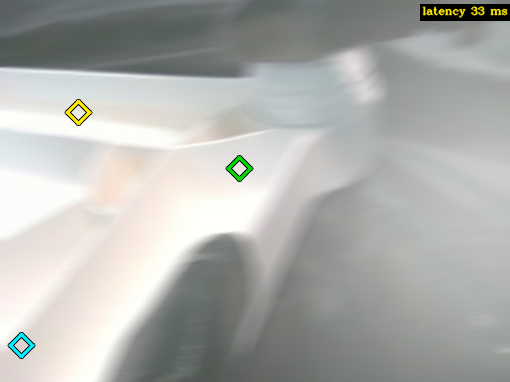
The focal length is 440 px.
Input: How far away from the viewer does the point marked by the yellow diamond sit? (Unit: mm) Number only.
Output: 281
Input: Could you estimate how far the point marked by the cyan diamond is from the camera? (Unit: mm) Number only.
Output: 125
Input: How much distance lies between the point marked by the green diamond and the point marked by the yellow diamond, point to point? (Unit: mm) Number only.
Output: 145
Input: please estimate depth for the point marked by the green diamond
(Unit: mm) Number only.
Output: 190
